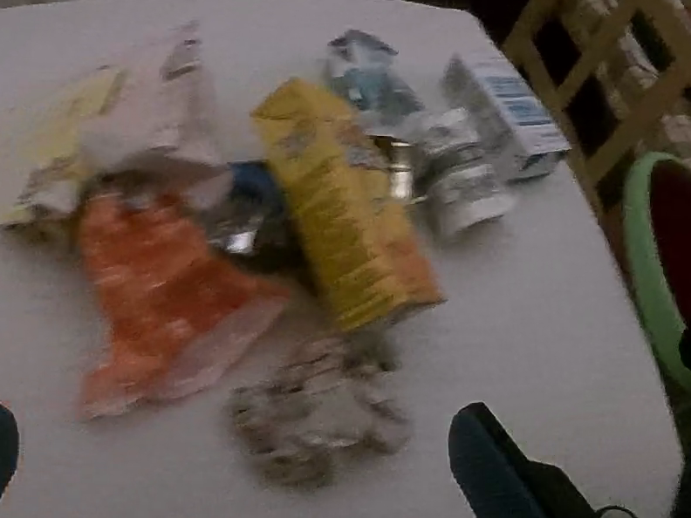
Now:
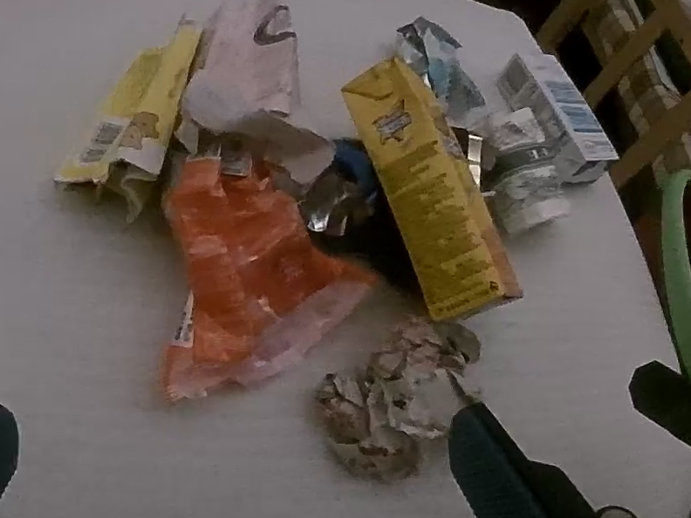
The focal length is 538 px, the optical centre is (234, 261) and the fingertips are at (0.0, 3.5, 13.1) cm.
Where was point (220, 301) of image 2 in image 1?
[129, 325]
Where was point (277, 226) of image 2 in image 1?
[184, 252]
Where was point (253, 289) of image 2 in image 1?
[165, 312]
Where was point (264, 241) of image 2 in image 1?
[172, 267]
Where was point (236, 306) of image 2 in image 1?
[144, 330]
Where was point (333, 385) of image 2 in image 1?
[243, 399]
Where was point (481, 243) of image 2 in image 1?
[381, 253]
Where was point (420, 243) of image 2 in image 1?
[324, 257]
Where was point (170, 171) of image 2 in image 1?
[85, 208]
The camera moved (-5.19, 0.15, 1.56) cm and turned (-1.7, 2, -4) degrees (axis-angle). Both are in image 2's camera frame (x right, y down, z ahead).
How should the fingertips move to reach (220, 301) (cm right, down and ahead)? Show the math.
Match in image 1: (129, 325)
Lens distortion: small
Without the rotation = (129, 325) rotated by (1.7, -2, 4) degrees = (106, 301)
Shift in x = 106 - 220 = -114 px
Pixels from centre = 106 - 234 = -128 px
Depth = (focal length * move right - pixels from centre * move ahead) / shift = (538 * (-5.19) - (-128) * 1.56) / (-114) = (-2792.22 - (-199.68)) / (-114) = -2592.54 / (-114) = 22.7 cm
Right of the camera = (x - centre x) * depth / focal length = (220 - 234) * 22.7 / 538 = -0.6 cm
Down from the camera = (y - centre y) * depth / focal length = (301 - 261) * 22.7 / 538 = 1.7 cm
From the fingertips = (right, down, depth) - fingertips = (-0.6, 1.7, 22.7) - (0.0, 3.5, 13.1) = (-0.6, -1.8, 9.6) cm
Between the fingers? no
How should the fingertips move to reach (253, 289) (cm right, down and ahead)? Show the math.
Match in image 1: (165, 312)
Lens distortion: small
Without the rotation = (165, 312) rotated by (1.7, -2, 4) degrees = (143, 291)
Shift in x = 143 - 253 = -110 px
Pixels from centre = 143 - 234 = -91 px
Depth = (focal length * move right - pixels from centre * move ahead) / shift = (538 * (-5.19) - (-91) * 1.56) / (-110) = (-2792.22 - (-141.96)) / (-110) = -2650.26 / (-110) = 24.1 cm
Right of the camera = (x - centre x) * depth / focal length = (253 - 234) * 24.1 / 538 = 0.9 cm
Down from the camera = (y - centre y) * depth / focal length = (289 - 261) * 24.1 / 538 = 1.3 cm
From the fingertips = (right, down, depth) - fingertips = (0.9, 1.3, 24.1) - (0.0, 3.5, 13.1) = (0.9, -2.2, 11.0) cm
Between the fingers? no
